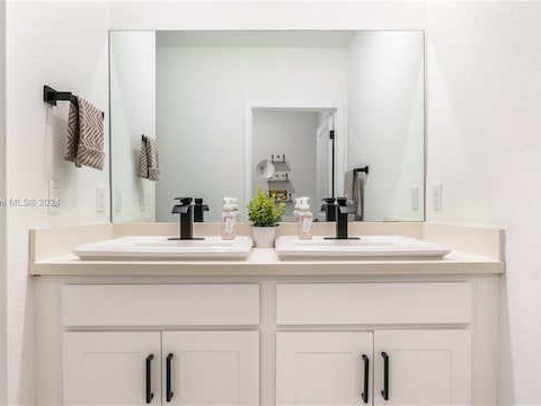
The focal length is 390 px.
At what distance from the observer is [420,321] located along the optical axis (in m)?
1.14

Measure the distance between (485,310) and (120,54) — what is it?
5.74 ft

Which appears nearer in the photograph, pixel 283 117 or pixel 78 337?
pixel 78 337

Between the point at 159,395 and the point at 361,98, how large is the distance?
1.40 metres

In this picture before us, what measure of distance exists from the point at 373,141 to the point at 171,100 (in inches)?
36.4

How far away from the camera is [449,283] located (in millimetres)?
1147

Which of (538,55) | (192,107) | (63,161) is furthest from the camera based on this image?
(192,107)

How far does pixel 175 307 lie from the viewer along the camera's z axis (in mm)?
1141

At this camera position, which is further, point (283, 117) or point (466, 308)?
point (283, 117)

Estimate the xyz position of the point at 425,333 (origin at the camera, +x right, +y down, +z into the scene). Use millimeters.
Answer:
(462, 388, 1149)

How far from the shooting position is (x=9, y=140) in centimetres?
108

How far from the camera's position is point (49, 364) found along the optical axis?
45.4 inches

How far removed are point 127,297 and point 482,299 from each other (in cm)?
106

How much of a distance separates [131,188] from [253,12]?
0.96 metres

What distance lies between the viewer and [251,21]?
1735 mm

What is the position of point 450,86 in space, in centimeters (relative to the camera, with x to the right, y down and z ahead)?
(70, -45, 149)

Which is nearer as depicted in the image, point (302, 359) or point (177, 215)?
point (302, 359)

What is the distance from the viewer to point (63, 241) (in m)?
1.31

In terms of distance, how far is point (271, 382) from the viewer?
1162mm

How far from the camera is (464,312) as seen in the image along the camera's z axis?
3.76ft

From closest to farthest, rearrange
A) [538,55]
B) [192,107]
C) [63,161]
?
[538,55], [63,161], [192,107]

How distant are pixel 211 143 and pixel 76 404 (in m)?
1.09

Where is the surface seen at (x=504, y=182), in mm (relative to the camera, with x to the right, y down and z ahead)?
(695, -62, 1141)
